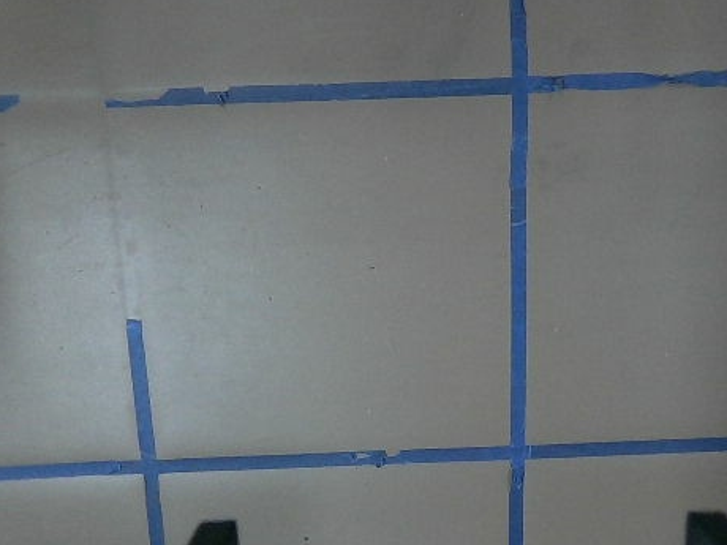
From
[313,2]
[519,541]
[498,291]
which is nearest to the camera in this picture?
[313,2]

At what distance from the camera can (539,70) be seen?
0.44m

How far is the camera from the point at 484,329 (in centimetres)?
47.5

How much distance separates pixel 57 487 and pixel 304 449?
168mm

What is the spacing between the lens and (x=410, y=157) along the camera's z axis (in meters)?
0.45

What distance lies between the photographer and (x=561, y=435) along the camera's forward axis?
0.49 meters

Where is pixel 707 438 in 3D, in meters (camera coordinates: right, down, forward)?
(0.232, 0.112, 0.486)

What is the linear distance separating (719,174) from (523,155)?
0.408 feet

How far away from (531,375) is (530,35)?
0.706 ft

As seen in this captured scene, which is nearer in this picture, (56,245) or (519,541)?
(56,245)

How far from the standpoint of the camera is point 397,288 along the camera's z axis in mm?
471

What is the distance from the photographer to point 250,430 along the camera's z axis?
494 millimetres

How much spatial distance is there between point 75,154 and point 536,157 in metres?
0.28

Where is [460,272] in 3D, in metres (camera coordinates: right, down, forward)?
(0.062, 0.000, 0.468)

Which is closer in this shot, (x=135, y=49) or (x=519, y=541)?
(x=135, y=49)

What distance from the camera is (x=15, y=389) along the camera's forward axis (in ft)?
1.62

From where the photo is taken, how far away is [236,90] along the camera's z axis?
44.8 cm

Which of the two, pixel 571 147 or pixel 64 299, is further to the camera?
pixel 64 299

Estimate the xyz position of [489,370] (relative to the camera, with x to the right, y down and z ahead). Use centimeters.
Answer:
(8.3, 6.5, 48.0)

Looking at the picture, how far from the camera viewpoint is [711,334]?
18.53 inches

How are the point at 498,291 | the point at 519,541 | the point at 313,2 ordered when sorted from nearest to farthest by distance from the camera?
the point at 313,2 < the point at 498,291 < the point at 519,541

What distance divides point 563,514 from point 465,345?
0.14 m

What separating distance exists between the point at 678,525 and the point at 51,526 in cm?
43.1
